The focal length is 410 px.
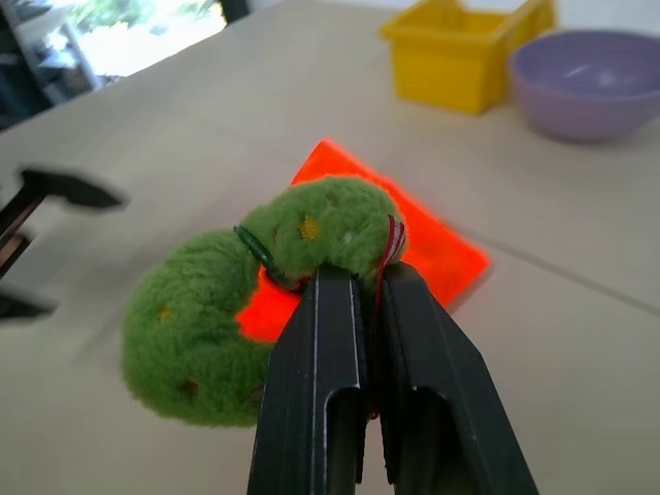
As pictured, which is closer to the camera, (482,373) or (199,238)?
(482,373)

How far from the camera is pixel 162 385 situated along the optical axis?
0.273 feet

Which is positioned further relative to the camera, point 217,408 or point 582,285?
point 582,285

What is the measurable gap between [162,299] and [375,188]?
0.054 meters

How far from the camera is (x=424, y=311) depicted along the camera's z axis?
7.3 centimetres

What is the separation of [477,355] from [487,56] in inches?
15.24

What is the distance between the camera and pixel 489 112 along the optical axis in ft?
1.369

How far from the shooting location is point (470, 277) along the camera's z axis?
0.885 feet

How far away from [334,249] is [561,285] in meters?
0.227

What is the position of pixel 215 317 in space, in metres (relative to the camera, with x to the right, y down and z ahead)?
(-0.024, 0.015, 0.089)

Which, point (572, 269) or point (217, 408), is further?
point (572, 269)

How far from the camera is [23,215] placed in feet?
0.829

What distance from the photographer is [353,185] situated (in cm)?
9.5

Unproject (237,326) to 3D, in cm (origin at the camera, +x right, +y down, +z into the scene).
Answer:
(-2.0, 1.8, 9.2)

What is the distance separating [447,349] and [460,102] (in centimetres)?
40.6

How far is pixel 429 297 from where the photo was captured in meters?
0.077

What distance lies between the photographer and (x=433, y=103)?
438 millimetres

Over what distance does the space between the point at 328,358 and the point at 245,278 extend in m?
0.041

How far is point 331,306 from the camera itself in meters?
0.078

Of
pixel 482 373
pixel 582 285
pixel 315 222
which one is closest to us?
pixel 482 373

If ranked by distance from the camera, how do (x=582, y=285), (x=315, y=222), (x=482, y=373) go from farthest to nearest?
(x=582, y=285) → (x=315, y=222) → (x=482, y=373)

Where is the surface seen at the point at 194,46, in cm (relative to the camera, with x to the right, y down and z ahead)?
(-24.8, -37.8, 76.0)

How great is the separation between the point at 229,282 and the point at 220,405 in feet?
0.090
